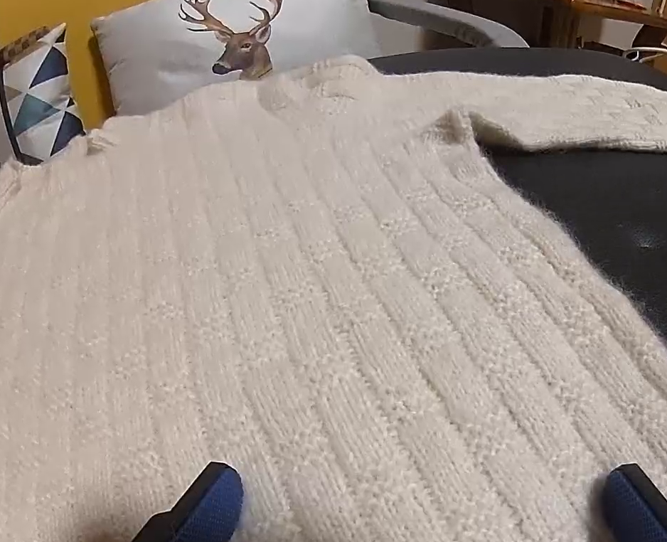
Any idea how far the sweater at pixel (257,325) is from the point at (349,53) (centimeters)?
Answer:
Approximately 73.3 cm.
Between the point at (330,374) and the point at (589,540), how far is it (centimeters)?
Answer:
That's roughly 8.5 cm.
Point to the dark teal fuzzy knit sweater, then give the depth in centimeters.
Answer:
I'd need a view that shows the dark teal fuzzy knit sweater, and this one doesn't.
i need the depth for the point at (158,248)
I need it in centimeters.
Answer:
18.6 cm from the camera.
